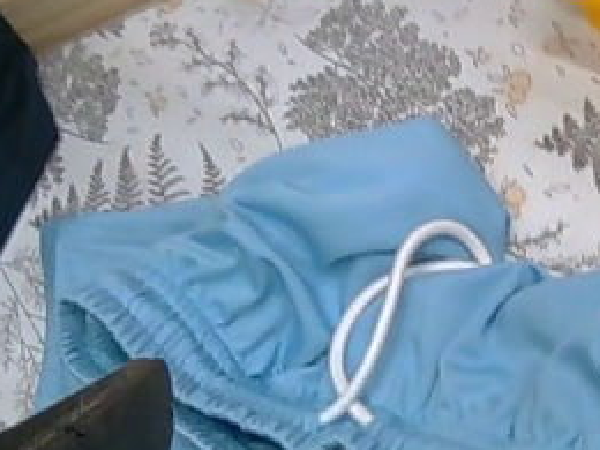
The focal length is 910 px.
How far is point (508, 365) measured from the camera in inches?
14.08

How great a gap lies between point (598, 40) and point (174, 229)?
23.1cm

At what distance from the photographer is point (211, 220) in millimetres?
429

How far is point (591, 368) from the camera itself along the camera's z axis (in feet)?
0.993

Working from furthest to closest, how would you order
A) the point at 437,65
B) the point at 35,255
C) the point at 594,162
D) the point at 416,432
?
1. the point at 35,255
2. the point at 437,65
3. the point at 594,162
4. the point at 416,432

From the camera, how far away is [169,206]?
48.2 cm

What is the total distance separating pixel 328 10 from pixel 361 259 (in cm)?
16.3

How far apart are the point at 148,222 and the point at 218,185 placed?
0.134 feet

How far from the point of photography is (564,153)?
418mm

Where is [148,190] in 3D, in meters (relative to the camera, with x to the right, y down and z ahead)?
(-0.080, -0.018, 0.507)

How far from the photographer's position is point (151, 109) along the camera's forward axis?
526 millimetres

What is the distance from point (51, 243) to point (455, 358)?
0.775 ft

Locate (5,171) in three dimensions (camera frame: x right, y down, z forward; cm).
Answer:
(-16.4, -2.9, 53.9)

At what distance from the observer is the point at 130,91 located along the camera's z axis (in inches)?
21.08

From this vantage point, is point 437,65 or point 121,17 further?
point 121,17

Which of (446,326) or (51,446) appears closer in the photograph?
(51,446)

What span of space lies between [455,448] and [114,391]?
0.736 ft

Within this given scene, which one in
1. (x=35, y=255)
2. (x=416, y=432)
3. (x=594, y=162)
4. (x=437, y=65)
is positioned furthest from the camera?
(x=35, y=255)

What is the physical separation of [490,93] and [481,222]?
8.0cm

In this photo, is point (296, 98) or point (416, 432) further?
point (296, 98)

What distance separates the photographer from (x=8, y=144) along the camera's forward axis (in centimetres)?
54.3

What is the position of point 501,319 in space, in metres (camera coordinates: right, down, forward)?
(0.083, 0.039, 0.365)

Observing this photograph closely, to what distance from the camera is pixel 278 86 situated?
49.6 centimetres
